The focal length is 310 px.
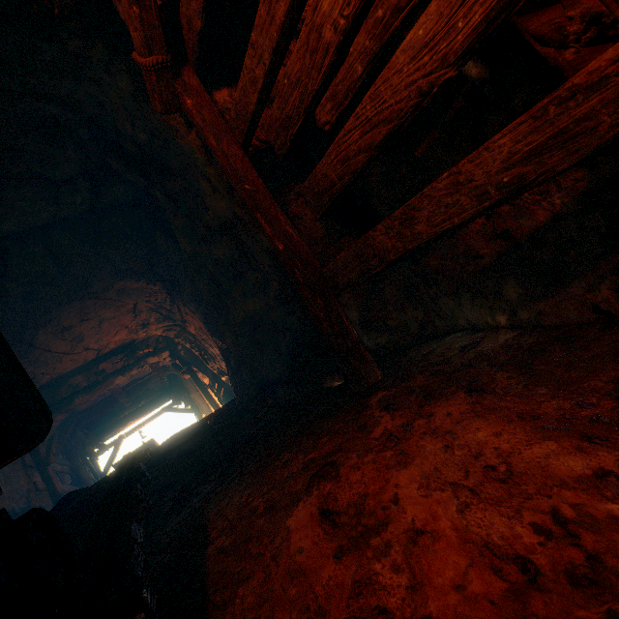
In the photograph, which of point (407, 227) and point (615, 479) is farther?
point (407, 227)

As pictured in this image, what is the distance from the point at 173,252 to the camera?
7.02 m

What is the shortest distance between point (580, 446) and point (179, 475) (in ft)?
11.7

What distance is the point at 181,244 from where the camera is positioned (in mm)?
5680

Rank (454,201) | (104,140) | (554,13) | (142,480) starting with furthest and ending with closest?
(104,140) → (142,480) → (454,201) → (554,13)

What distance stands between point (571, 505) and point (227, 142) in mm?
2709

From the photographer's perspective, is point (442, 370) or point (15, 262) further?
point (15, 262)

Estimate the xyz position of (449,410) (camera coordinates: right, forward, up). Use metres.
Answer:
(0.66, 1.46, -0.48)

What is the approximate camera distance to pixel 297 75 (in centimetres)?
171

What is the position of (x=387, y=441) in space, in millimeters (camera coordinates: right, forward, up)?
(368, 1461, -623)

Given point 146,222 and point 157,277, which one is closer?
point 146,222

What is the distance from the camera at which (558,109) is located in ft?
3.28

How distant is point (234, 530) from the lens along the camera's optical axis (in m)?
1.58

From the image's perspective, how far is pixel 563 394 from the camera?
127cm

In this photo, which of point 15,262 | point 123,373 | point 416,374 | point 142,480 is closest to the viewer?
point 416,374

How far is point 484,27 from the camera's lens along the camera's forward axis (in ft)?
3.46

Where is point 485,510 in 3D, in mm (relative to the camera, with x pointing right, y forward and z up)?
(548, 965, -626)

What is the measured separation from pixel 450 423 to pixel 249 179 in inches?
81.8

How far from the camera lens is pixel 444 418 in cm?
143

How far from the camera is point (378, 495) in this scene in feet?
3.93

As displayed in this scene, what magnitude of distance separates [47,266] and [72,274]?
464 mm

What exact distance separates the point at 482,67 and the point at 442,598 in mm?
2086

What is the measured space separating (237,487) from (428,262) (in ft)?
6.91
